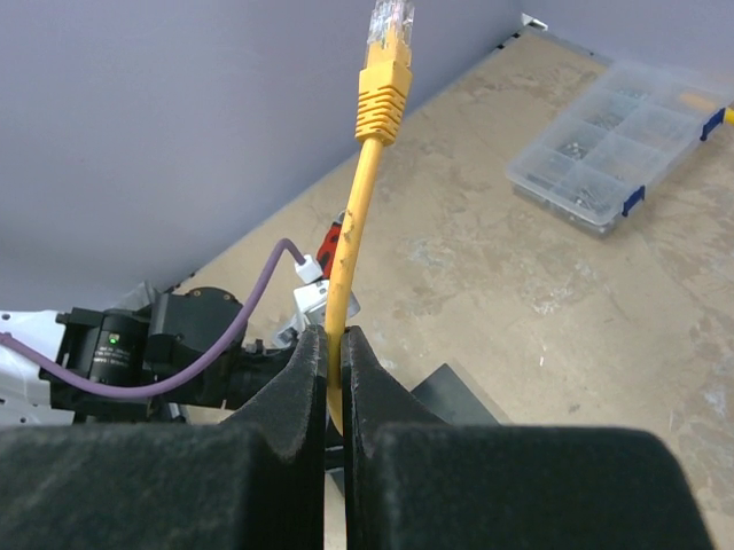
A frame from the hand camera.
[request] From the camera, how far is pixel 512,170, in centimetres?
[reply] 57.5 centimetres or so.
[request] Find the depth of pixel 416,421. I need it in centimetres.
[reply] About 7.9 centimetres.
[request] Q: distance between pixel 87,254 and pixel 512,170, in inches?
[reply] Somewhere around 23.1 inches.
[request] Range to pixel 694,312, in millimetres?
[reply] 464 millimetres, roughly.
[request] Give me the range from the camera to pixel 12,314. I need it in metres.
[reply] Estimated at 0.367 metres.
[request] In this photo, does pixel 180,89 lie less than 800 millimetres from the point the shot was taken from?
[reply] yes
